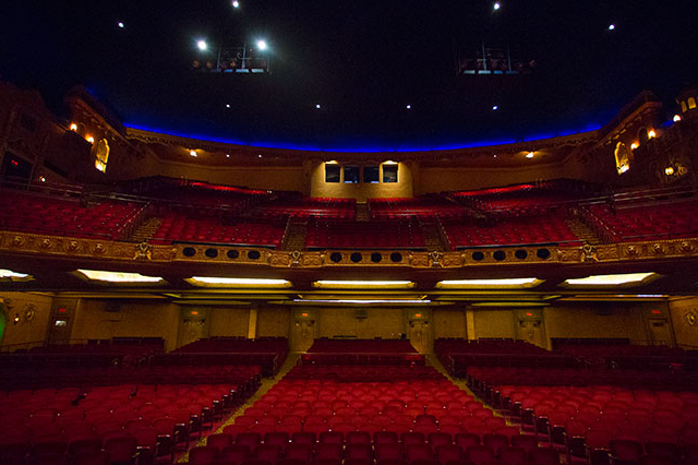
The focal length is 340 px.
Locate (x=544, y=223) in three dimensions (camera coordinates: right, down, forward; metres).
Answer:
(8.33, -0.40, 14.20)

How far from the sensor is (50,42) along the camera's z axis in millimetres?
12327

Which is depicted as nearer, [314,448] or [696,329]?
[314,448]

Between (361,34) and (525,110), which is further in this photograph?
(525,110)

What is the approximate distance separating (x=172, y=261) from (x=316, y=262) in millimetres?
4522

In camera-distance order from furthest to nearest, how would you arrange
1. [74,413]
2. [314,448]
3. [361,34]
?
[361,34]
[74,413]
[314,448]

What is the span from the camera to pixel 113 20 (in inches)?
448

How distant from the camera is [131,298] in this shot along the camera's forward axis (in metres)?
17.5

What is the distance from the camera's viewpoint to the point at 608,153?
692 inches

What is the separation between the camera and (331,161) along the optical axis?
21720 mm

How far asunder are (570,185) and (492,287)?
360 inches

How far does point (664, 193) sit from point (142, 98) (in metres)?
23.0

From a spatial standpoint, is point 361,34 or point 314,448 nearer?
point 314,448

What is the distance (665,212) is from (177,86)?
2001cm

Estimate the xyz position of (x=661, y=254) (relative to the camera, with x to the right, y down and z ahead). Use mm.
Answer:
(9243, 654, 9751)

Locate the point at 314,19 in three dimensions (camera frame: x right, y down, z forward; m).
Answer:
(-1.07, -6.94, 11.17)

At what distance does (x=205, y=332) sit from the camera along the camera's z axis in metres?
18.6

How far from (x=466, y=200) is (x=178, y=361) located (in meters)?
16.0

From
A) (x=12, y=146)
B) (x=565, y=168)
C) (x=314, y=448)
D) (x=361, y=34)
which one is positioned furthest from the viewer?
(x=565, y=168)

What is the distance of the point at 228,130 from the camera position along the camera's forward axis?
18.8 meters

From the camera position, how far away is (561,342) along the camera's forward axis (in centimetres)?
1690

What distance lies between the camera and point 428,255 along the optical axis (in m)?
11.7

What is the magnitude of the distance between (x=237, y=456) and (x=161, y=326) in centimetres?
1541
